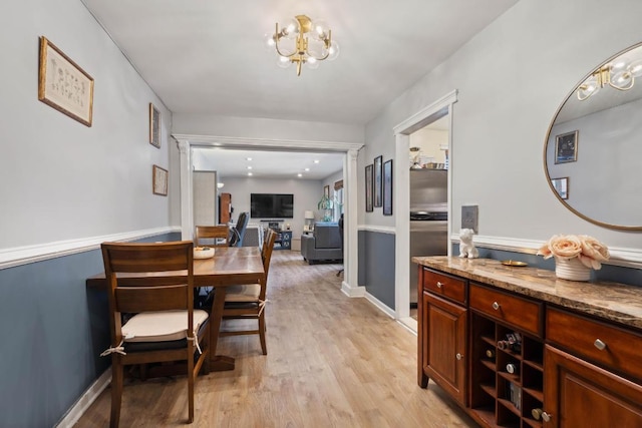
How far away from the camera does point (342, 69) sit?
2.68 m

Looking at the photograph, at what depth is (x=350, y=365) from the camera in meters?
2.32

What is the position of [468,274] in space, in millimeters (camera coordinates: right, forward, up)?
(727, 1519, -296)

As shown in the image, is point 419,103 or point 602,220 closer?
point 602,220

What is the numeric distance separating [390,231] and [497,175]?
159 centimetres

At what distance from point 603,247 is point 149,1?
2599 mm

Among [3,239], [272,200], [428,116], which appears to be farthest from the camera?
[272,200]

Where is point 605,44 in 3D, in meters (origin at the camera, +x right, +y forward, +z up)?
(1.27, 1.38, 0.76)

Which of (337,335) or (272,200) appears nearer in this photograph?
(337,335)

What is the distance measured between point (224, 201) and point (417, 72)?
651 cm

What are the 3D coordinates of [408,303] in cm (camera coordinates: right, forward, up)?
(94, 330, -95)

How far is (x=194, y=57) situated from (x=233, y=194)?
8.09 meters

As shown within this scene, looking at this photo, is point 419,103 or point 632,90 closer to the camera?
point 632,90

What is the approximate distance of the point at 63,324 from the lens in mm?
1591

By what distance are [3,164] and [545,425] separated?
2.31 m

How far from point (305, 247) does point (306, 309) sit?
3.53m

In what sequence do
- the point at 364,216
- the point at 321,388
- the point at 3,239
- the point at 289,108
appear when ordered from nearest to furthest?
1. the point at 3,239
2. the point at 321,388
3. the point at 289,108
4. the point at 364,216

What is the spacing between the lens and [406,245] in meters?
3.29

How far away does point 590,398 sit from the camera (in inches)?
39.5

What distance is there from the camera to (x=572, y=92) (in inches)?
58.9

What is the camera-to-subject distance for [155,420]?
66.1 inches

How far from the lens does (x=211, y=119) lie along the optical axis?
3.92 metres

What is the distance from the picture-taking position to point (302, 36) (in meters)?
1.87
